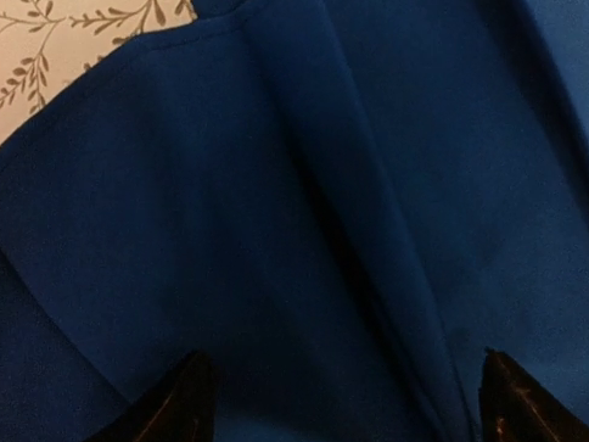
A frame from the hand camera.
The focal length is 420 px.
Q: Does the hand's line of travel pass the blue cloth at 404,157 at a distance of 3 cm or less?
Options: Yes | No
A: No
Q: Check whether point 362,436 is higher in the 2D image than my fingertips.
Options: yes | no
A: no
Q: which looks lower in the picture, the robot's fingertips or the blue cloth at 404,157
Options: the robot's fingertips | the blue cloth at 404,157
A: the robot's fingertips
